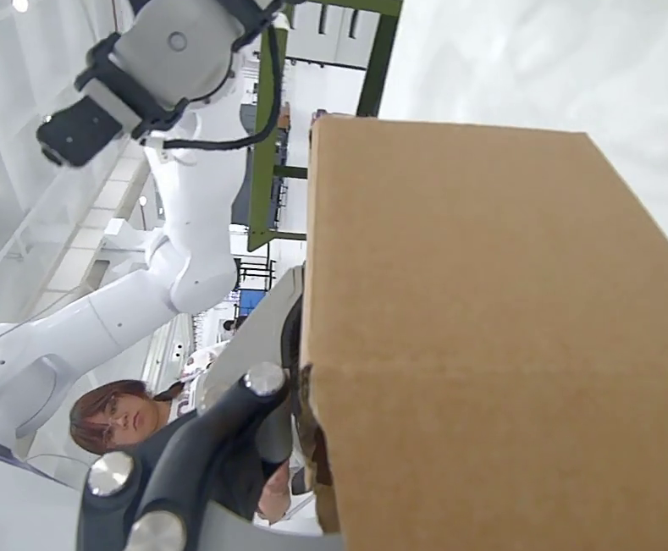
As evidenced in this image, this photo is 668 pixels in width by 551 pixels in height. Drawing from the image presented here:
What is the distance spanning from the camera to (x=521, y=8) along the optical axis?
0.834ft

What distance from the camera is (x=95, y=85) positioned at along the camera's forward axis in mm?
171

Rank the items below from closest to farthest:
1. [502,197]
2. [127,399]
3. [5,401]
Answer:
[502,197]
[5,401]
[127,399]

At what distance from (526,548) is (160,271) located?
1.792 ft

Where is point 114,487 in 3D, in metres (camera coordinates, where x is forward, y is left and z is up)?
(0.065, 0.036, -0.035)

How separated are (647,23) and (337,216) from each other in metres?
0.189

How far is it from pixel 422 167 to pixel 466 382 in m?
0.057

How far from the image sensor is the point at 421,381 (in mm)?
65

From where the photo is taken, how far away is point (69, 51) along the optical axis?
5264 millimetres

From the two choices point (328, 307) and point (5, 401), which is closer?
point (328, 307)

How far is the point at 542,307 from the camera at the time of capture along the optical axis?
0.075 m

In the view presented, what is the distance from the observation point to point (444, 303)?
0.075 m

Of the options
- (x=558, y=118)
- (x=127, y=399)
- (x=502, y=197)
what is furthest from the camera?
(x=127, y=399)

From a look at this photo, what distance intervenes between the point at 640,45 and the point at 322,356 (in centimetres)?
21.2

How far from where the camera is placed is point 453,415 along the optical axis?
63 mm

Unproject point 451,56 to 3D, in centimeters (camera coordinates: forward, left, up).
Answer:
(34.9, -10.4, 19.6)

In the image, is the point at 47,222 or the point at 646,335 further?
the point at 47,222

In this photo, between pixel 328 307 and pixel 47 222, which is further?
pixel 47 222

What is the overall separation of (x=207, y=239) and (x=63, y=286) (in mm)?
5987

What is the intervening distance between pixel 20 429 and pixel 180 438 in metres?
0.562

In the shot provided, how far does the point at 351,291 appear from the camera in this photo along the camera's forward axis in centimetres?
7.5

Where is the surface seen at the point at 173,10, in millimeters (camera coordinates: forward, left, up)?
(182, 77, 126)

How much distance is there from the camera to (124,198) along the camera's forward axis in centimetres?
604.6
